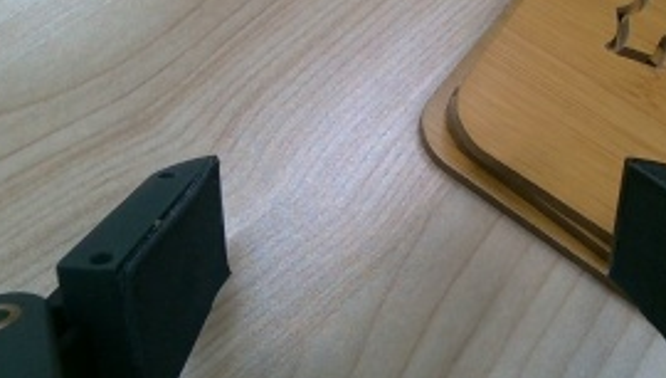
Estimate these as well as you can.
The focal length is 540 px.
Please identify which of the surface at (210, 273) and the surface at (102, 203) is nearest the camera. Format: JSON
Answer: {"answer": "surface at (210, 273)"}
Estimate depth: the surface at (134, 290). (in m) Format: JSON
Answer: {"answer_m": 0.067}
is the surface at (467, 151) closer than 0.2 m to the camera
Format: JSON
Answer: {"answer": true}
